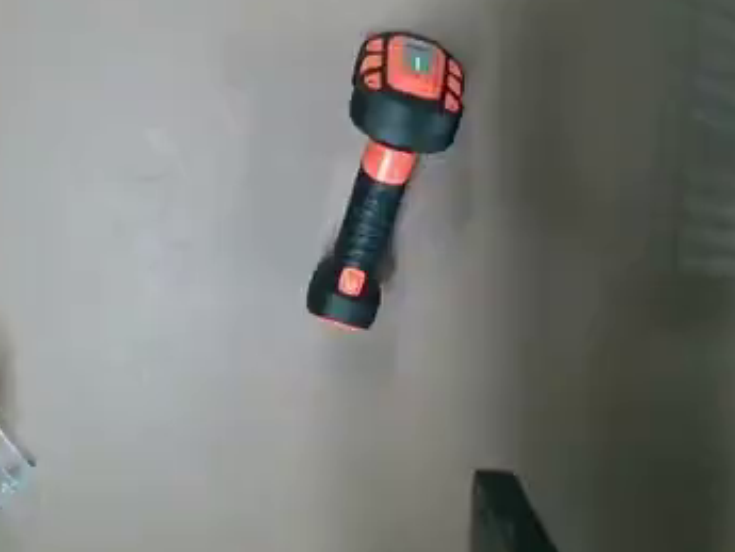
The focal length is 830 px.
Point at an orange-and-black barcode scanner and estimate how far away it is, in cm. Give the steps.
Location: (410, 84)
Edges: (358, 326), (419, 36)
Size in pixels = sqrt((419 - 358)**2 + (326 - 36)**2) = 296 px
Actual size ~ 19.7 cm
Depth = focal length * actual size / size in pixels = 830 * 19.7 / 296 = 55.2 cm
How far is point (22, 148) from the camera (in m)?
0.607
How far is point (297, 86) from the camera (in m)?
0.587
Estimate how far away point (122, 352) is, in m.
0.635
